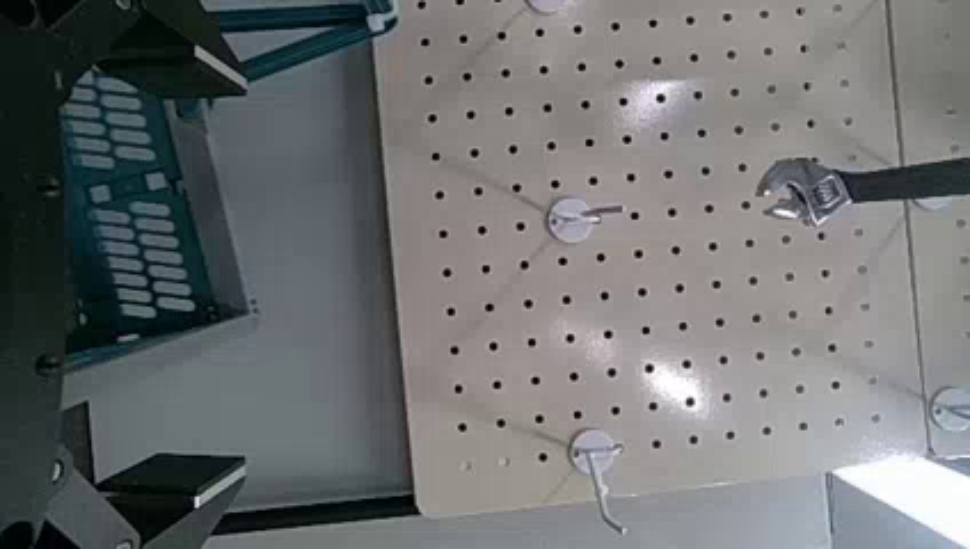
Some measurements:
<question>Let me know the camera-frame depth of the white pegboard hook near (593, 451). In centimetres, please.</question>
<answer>37.1 centimeters</answer>
